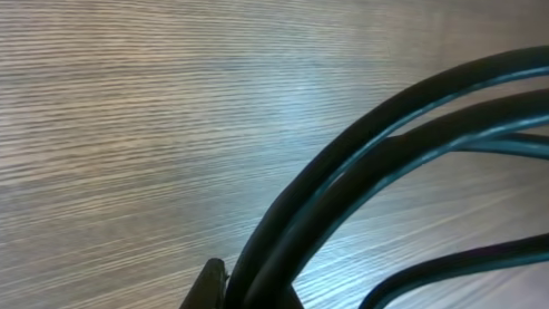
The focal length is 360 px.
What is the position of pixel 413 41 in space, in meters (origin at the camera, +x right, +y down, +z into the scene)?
(0.124, -0.101, 0.334)

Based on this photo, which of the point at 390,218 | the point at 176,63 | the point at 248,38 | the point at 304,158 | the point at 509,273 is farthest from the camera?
the point at 509,273

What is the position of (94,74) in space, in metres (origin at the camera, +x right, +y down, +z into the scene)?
(-0.100, -0.045, 0.192)

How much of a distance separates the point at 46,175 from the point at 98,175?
0.027 meters

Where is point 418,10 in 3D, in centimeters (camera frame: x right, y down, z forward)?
(12.7, -12.8, 33.0)

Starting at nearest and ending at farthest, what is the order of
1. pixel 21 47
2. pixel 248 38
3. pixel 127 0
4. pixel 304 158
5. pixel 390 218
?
1. pixel 21 47
2. pixel 127 0
3. pixel 248 38
4. pixel 304 158
5. pixel 390 218

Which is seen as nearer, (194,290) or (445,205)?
(194,290)

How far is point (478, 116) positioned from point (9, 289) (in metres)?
0.233

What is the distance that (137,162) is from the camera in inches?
8.43

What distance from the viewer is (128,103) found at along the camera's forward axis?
205 millimetres

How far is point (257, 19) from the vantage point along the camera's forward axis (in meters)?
0.243

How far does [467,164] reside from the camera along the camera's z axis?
421 mm

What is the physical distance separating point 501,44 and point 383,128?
41.4 cm

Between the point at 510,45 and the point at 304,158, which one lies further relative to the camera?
the point at 510,45

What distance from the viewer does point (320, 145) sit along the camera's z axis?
29.4cm

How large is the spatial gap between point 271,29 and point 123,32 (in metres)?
0.100

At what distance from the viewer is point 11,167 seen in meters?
0.177

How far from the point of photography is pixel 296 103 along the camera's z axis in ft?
0.898

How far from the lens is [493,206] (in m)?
0.476

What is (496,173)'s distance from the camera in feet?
1.520

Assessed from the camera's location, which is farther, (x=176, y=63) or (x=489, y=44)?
(x=489, y=44)

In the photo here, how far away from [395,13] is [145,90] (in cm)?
22.5

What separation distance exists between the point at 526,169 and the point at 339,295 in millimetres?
338
